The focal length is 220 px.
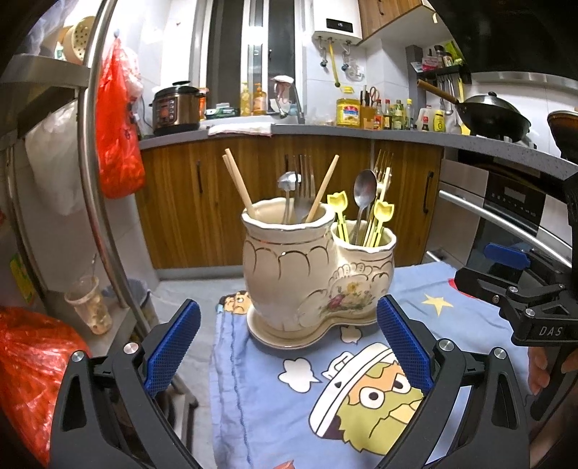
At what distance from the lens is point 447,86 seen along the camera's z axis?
0.82 meters

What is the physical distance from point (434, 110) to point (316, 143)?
87.4 centimetres

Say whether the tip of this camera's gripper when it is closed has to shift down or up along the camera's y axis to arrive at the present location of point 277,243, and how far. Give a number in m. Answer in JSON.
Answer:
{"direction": "up", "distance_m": 0.031}

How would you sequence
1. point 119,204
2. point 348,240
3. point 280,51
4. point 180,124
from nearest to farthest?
point 348,240, point 119,204, point 180,124, point 280,51

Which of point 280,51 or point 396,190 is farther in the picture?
point 280,51

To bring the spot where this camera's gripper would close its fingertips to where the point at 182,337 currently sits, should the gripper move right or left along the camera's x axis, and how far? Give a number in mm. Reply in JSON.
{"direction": "left", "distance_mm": 47}

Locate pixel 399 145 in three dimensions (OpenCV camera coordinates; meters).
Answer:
(0.452, -0.384, 0.775)

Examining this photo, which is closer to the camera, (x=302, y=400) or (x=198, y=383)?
(x=302, y=400)

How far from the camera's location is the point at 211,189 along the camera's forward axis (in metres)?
0.96

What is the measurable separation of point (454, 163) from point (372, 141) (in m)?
0.53

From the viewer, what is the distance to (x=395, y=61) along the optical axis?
1026 millimetres

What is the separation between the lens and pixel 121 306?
0.32 meters

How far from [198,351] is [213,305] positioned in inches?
11.06

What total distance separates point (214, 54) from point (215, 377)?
6.212 feet

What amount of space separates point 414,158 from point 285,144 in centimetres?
55.4

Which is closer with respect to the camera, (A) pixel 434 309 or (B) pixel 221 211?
(A) pixel 434 309

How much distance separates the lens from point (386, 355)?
0.21 m

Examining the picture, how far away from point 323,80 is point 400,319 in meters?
1.66

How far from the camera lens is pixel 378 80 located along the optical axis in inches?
45.21

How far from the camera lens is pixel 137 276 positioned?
2.943 feet

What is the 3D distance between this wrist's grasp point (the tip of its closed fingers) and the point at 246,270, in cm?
7.9

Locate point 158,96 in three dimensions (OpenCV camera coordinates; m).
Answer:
(-0.656, -0.712, 0.799)

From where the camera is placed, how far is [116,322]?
0.29 metres

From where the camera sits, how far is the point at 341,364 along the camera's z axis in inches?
8.30

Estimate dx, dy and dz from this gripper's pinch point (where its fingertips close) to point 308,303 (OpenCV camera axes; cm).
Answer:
(1.7, 2.4, 6.3)

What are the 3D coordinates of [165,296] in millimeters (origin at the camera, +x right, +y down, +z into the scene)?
(-662, 310, 1029)

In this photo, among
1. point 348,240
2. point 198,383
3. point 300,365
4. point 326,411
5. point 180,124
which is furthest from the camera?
point 180,124
